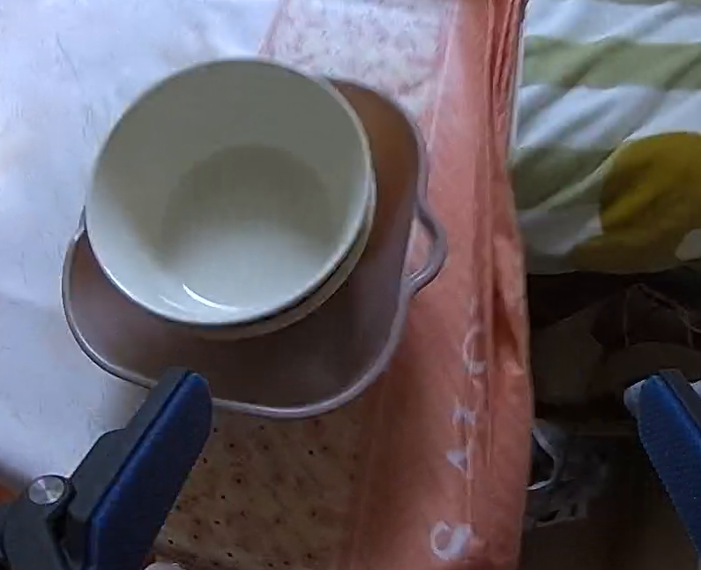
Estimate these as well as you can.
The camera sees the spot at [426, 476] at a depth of 23.4 centimetres.
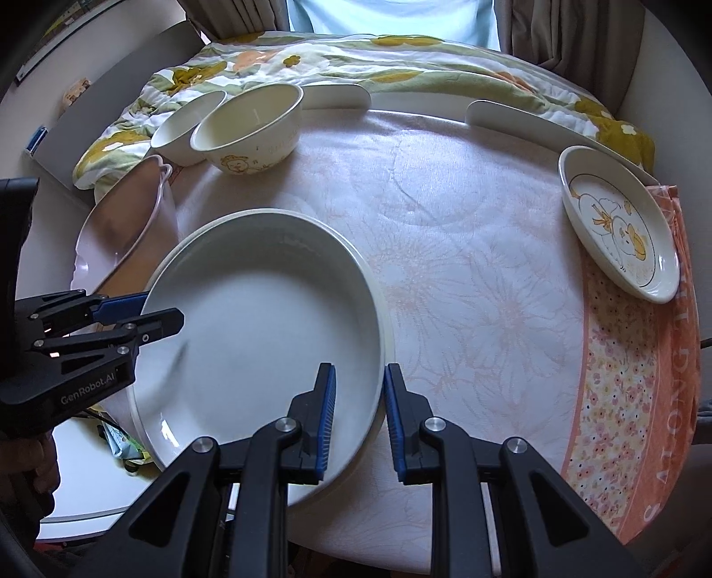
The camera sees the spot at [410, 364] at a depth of 16.0 centimetres.
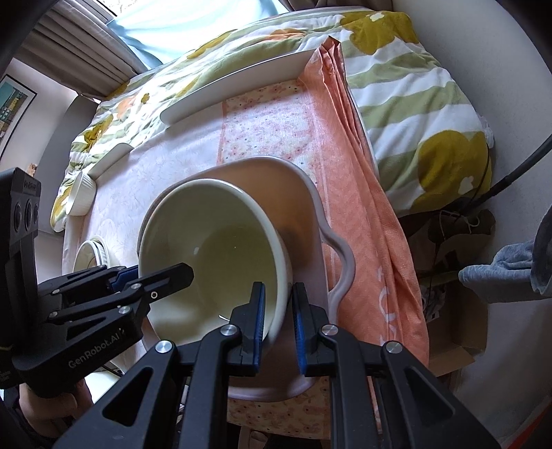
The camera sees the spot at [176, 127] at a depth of 27.0 centimetres.
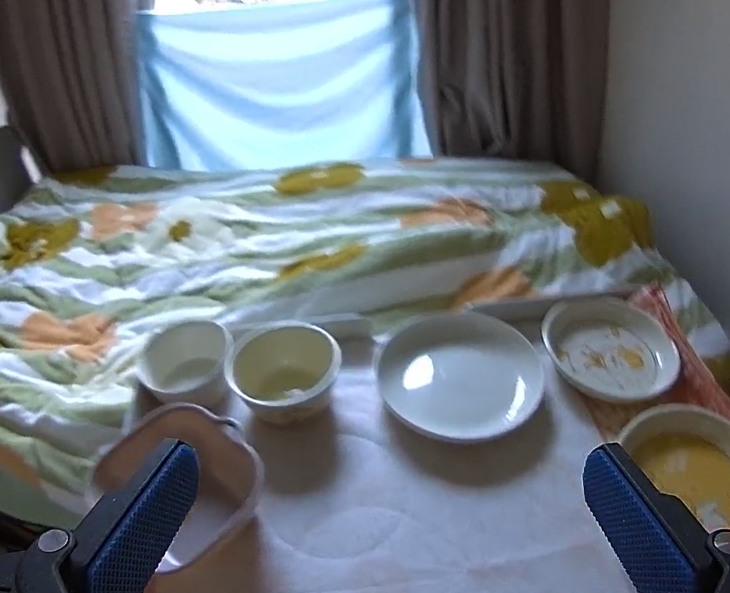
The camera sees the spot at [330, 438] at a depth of 43.7 centimetres.
